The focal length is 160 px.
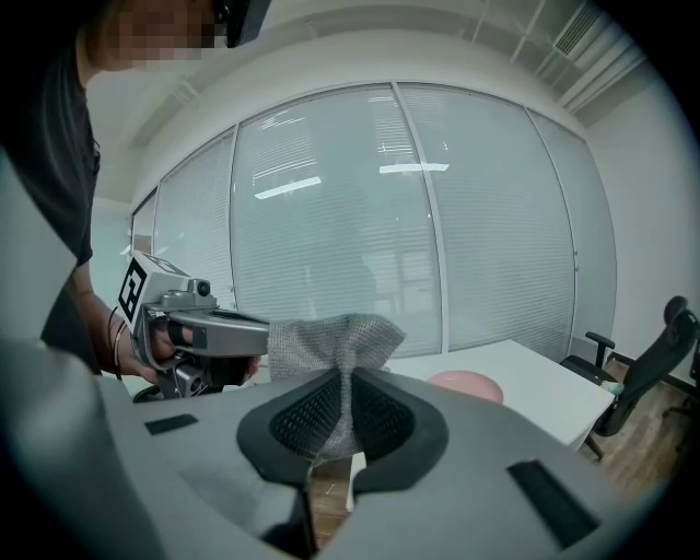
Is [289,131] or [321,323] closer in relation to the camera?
[321,323]

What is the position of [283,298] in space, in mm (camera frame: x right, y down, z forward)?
(-323, 82, 767)

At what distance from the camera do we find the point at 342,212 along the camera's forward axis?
2.331ft

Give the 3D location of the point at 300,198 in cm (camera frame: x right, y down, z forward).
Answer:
(-24.1, -39.8, 72.8)

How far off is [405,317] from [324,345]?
664mm

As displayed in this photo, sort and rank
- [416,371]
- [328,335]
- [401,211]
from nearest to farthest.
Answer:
[328,335] < [416,371] < [401,211]

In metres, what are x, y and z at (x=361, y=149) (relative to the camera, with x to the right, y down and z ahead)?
(0.054, -0.642, 0.679)

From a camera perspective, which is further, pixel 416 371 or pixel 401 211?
pixel 401 211

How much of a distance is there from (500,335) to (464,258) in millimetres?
447

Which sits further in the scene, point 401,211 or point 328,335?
point 401,211

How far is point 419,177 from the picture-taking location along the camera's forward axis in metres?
0.658

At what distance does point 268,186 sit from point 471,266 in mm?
1075

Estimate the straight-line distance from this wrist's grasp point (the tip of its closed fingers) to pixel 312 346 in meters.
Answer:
0.022

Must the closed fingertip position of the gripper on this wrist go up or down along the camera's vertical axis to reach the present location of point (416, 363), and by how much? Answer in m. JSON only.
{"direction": "down", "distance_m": 0.296}

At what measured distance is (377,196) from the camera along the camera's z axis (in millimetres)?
687

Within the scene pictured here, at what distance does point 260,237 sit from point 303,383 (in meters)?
0.853

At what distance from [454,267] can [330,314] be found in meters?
0.599

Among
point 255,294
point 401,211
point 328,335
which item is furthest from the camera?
point 255,294

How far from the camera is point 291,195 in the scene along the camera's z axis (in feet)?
2.403

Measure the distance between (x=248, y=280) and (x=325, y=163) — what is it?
0.707m

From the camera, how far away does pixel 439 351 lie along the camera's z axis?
0.693m

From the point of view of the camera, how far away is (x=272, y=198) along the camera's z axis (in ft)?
2.445

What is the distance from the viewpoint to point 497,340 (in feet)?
2.115

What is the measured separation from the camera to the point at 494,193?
60.9cm

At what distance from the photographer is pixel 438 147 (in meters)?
0.634

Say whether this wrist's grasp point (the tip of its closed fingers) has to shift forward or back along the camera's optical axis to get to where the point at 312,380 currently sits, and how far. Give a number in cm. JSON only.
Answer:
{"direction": "back", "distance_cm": 2.1}

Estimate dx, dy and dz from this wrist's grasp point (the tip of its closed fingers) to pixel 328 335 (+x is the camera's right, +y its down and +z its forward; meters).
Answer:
(-0.008, -0.016, 0.004)
